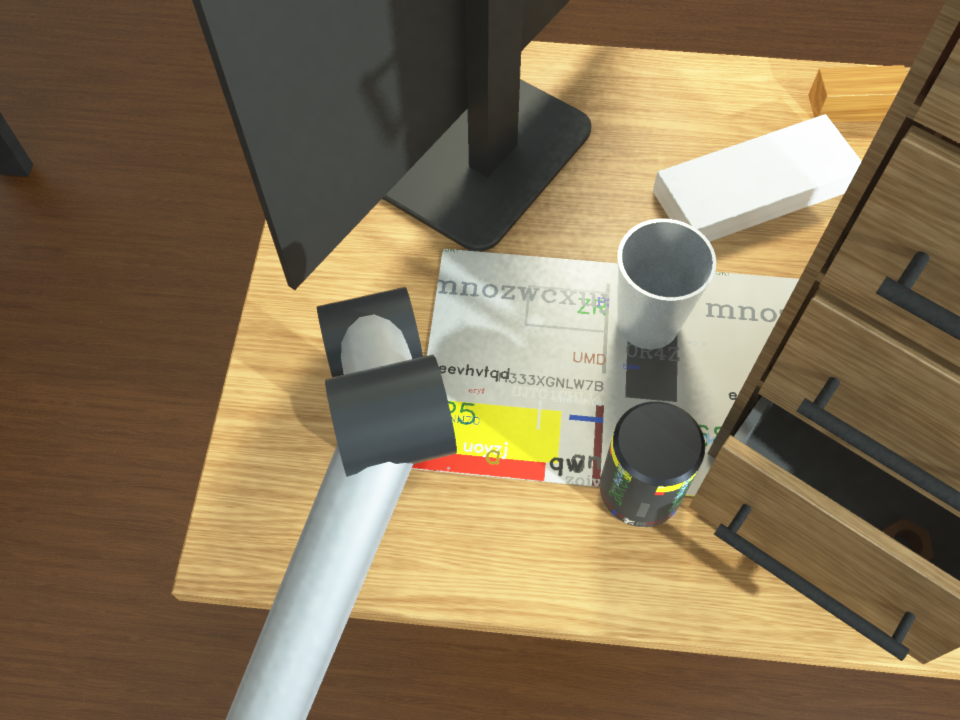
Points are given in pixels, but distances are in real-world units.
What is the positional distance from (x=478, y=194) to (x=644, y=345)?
0.794 feet

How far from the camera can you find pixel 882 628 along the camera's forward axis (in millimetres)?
785

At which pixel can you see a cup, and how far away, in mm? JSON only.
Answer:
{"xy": [663, 273], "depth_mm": 928}

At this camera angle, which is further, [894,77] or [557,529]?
[894,77]

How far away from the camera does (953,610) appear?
692 mm

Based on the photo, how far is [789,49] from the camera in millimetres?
2394

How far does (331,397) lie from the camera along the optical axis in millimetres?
576

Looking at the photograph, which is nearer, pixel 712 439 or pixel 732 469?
pixel 732 469

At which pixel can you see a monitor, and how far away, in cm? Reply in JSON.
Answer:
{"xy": [381, 108], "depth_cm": 81.8}

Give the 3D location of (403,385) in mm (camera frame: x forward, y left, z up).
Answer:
(579, 46, -15)

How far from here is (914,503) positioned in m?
0.85

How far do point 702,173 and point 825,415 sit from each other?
1.383 feet

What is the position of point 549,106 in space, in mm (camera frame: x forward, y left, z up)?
(1073, -77, 281)

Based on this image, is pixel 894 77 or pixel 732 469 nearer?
pixel 732 469

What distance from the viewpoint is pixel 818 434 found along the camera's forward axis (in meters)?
0.88

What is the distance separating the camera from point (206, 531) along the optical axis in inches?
33.71

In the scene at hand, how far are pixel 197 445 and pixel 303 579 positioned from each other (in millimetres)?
1381

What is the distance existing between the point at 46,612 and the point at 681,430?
141.7 cm

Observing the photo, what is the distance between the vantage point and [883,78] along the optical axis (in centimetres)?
104.8
